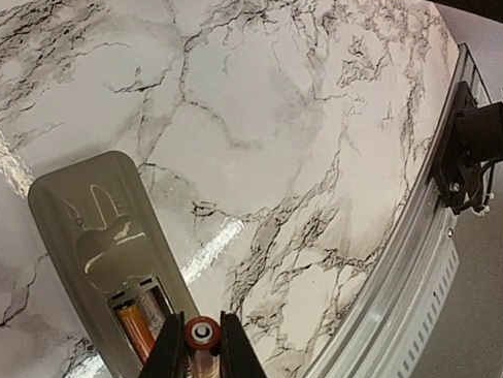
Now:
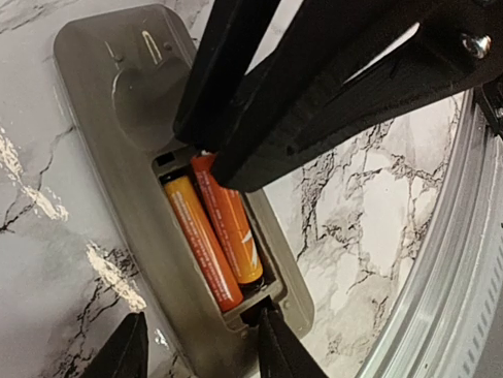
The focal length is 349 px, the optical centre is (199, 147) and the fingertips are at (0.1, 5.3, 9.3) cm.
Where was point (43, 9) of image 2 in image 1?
[22, 139]
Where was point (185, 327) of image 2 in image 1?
out of view
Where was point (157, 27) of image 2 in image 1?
[112, 183]
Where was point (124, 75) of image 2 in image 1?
[84, 235]
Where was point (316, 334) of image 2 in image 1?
out of view
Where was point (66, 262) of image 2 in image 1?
[49, 347]
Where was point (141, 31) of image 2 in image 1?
[99, 188]
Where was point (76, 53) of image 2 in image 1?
[46, 210]
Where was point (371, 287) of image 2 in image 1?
[286, 359]
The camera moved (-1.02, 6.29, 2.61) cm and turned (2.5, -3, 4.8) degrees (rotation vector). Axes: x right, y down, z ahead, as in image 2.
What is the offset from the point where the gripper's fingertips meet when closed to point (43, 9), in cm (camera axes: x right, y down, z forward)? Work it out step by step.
Same point in image 1: (22, 139)
Lens distortion: too large to triangulate
Depth by eye ≈ 12.0 cm
Right of the camera ≈ -6.1 cm
Down from the camera ≈ -5.4 cm
Offset = (right, down, depth) - fingertips = (-6.1, -5.4, 12.0) - (0.1, 5.3, 9.3) = (-6.2, -10.7, 2.7) cm
Between the fingers? no
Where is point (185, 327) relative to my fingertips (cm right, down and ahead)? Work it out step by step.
Same point in image 1: out of view, so can't triangulate
Depth by eye ≈ 9.2 cm
Right of the camera ≈ -0.4 cm
Down from the camera ≈ 5.2 cm
Offset = (right, down, depth) - fingertips = (-0.4, 5.2, 9.2) - (0.1, 5.3, 9.3) = (-0.5, -0.1, -0.1) cm
Between the fingers? yes
